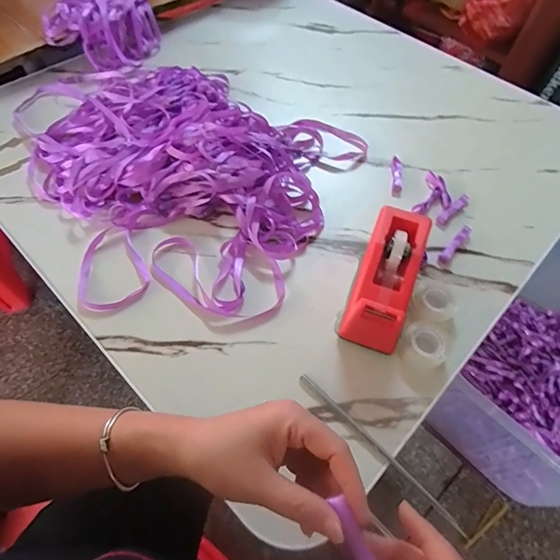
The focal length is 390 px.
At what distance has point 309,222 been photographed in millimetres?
501

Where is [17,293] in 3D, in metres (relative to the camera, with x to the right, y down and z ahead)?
(-0.872, 0.046, 1.279)

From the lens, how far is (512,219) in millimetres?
535

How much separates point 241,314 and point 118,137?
320 millimetres

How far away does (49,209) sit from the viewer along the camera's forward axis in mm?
504

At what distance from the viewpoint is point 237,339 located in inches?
16.45

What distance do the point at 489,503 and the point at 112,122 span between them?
1.189m

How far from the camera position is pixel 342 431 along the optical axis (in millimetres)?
372

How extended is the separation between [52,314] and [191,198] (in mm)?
1003

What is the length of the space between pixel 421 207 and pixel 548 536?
98.6 centimetres

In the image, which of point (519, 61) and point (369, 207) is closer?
point (369, 207)

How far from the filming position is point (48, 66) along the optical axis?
0.674m

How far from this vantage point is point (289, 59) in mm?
718

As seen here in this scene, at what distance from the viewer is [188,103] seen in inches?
23.51

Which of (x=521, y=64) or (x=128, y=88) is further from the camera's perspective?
(x=521, y=64)

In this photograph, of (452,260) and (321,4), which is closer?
(452,260)

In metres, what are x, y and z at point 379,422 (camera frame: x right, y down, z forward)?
(0.098, 0.140, 0.380)

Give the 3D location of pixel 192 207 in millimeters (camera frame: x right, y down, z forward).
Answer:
(-113, -93, 499)

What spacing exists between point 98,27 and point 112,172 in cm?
34.3

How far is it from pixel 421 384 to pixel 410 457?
78.9cm

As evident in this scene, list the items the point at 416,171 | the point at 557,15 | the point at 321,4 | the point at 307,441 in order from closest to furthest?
1. the point at 307,441
2. the point at 416,171
3. the point at 321,4
4. the point at 557,15

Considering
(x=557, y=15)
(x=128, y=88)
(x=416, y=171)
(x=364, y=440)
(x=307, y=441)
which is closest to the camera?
(x=307, y=441)

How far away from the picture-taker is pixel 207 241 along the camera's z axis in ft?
1.602
